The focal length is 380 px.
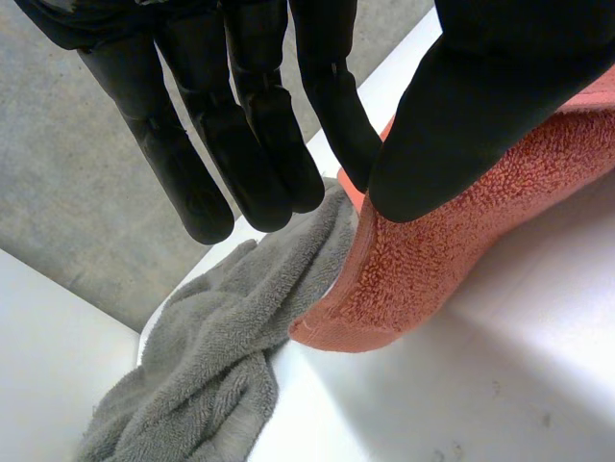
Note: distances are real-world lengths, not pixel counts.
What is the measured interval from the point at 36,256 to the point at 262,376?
0.520 metres

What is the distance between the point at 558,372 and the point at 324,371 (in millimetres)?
144

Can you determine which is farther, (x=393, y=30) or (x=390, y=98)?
(x=393, y=30)

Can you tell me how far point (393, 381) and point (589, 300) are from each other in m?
0.106

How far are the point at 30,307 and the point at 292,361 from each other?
42.3 cm

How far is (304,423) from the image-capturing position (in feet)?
0.793

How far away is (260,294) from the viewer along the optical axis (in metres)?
0.297

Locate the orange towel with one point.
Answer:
(423, 259)

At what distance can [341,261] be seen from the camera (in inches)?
12.82

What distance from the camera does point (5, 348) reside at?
41.9cm

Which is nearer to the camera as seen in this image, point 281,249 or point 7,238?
point 281,249

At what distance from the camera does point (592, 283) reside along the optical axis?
0.572ft

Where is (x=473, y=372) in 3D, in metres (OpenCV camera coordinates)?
(0.082, 0.069, 0.186)

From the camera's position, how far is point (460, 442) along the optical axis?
169mm

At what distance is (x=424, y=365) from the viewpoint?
0.209 metres

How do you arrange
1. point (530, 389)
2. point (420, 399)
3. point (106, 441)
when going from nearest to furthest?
point (530, 389) → point (420, 399) → point (106, 441)

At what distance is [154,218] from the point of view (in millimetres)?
646

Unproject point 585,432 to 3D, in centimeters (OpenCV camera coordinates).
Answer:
(10.5, 7.5, 14.1)
